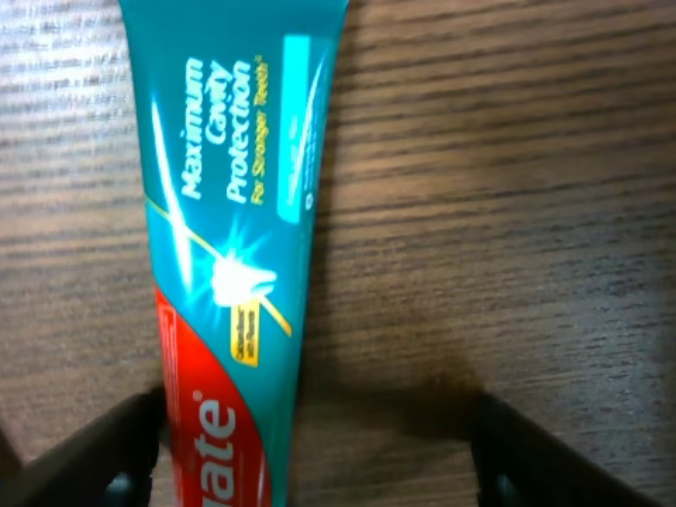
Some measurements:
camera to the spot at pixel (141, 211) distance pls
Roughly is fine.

8 cm

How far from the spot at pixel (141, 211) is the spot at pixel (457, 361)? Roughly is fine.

7 cm

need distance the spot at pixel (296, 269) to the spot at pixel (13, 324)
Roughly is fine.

6 cm

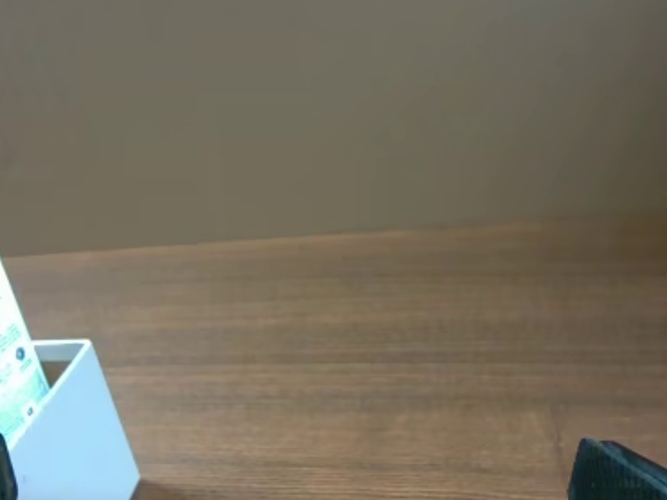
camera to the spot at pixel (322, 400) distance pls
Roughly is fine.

40 cm

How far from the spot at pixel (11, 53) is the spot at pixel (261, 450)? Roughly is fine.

48 cm

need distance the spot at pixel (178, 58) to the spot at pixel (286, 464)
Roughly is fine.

40 cm

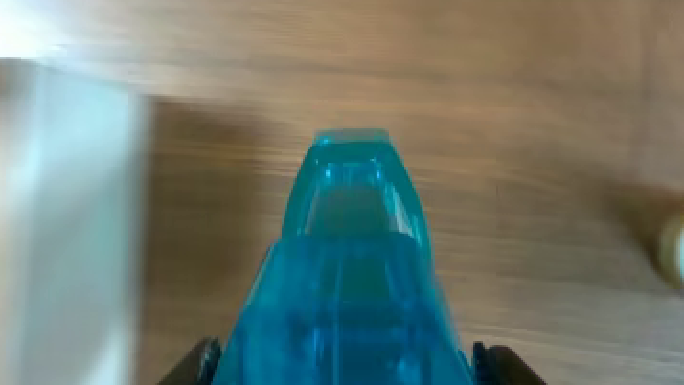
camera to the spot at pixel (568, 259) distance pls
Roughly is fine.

30 cm

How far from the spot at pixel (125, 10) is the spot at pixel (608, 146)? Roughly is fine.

25 cm

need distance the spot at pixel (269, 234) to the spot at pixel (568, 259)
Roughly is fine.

15 cm

